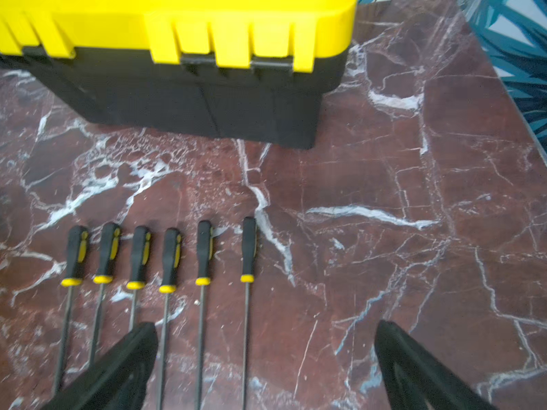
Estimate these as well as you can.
Input: How much more depth does the files seen at (171, 255) have than the spot at (387, 362)? (Unit: centimetres)
Output: 14.5 centimeters.
Input: Out of the spot at (372, 345) and the spot at (365, 198), which one is the farther away?
Output: The spot at (365, 198).
Input: The spot at (240, 323) is how far from the camera? (Unit: centimetres)
Output: 22.3 centimeters.
Input: I need to know which is nearer the camera, the spot at (472, 276) or the spot at (182, 203).
Output: The spot at (472, 276).
Input: what is distance of the spot at (91, 358) to the camera
(Unit: centimetres)
Output: 22.1 centimeters.
Input: What's the straight distance from the spot at (372, 345) over to the spot at (472, 276)? (Unit: centimetres)
Output: 11.2 centimeters.
